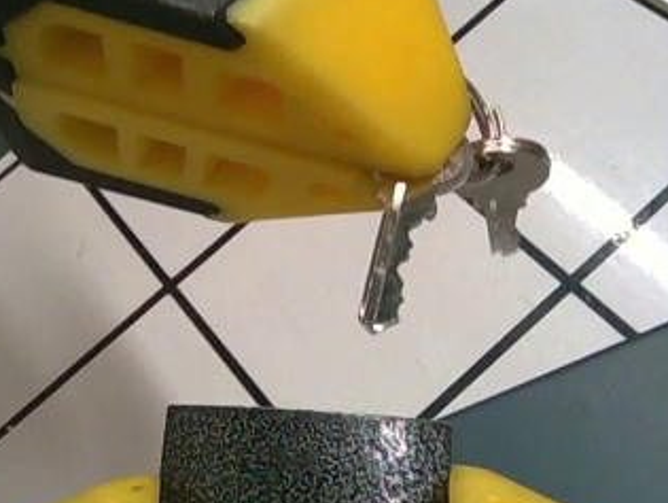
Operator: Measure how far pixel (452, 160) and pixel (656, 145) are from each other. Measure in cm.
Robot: 19.0cm
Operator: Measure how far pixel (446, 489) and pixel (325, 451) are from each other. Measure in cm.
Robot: 1.3cm
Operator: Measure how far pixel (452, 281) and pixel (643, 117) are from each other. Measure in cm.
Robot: 8.8cm
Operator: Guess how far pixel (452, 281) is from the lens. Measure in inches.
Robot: 11.3in
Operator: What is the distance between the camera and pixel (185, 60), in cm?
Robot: 10.7cm
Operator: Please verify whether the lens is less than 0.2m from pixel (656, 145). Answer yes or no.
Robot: no
